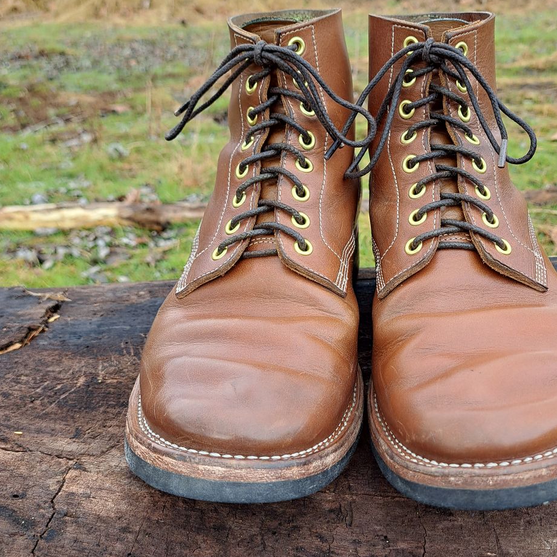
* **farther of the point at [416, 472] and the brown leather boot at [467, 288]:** brown leather boot at [467, 288]
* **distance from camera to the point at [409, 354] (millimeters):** 331
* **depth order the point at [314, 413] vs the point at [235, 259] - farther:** point at [235, 259]
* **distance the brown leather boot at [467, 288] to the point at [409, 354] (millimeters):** 44
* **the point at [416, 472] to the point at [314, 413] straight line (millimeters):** 47
